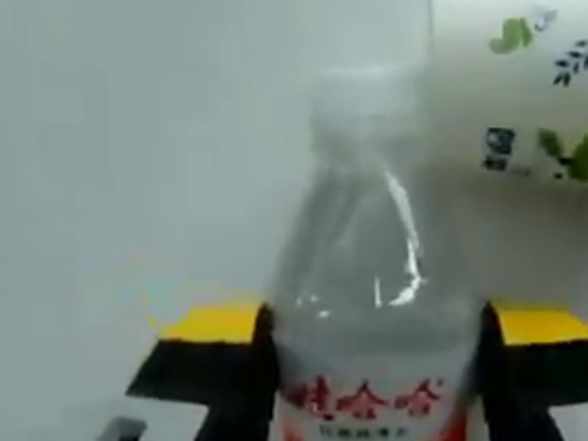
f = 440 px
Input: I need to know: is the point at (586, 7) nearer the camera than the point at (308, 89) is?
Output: yes
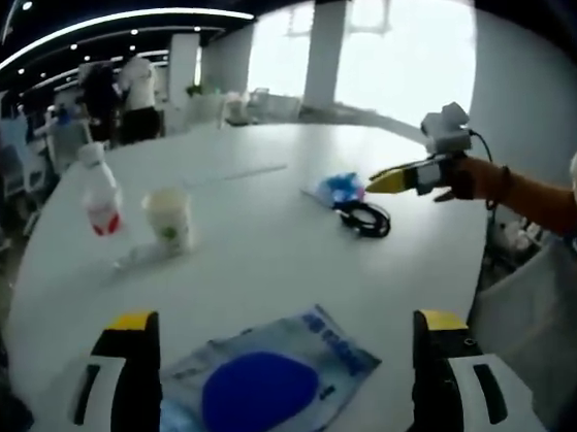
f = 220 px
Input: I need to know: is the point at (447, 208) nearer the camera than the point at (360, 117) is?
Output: yes
